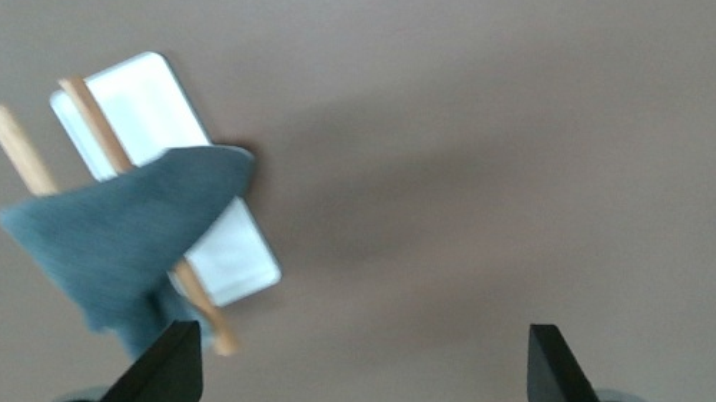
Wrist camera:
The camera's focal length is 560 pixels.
The lateral correction needed for the cloth @ (106, 239) is to the left.
